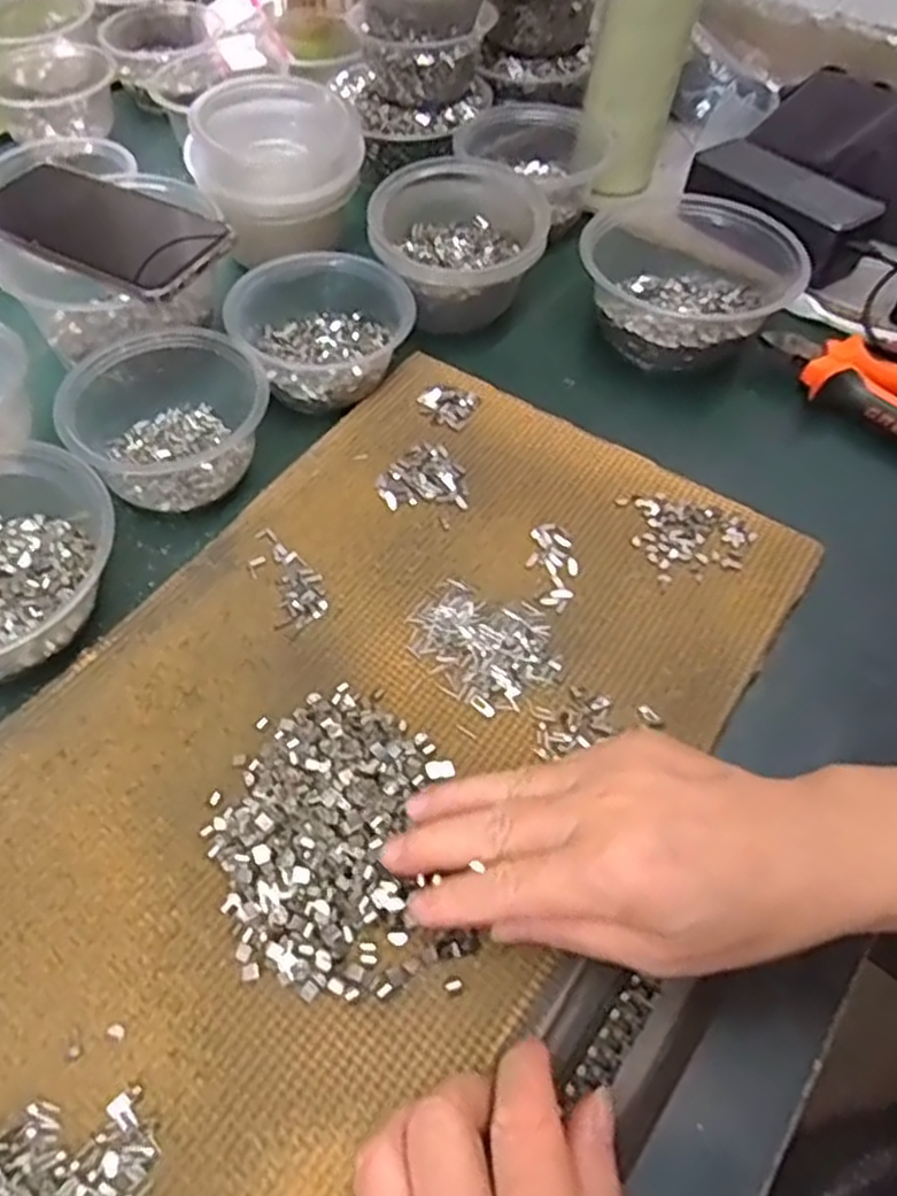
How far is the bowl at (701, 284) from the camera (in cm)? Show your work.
Opposite edges: (581, 263), (811, 265)
Real size ≈ 15.8 cm
Size in the image = √((811 − 581)² + (265 − 263)²) = 230 px
Focal length ≈ 830 px
Distance from the camera = focal length × real size / size in the image = 830 × 15.8 / 230 = 57.0 cm
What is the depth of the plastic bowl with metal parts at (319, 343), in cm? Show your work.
Opposite edges: (222, 318), (416, 318)
Real size ≈ 12.5 cm
Size in the image = 416 − 222 = 194 px
Distance from the camera = focal length × real size / size in the image = 830 × 12.5 / 194 = 53.5 cm
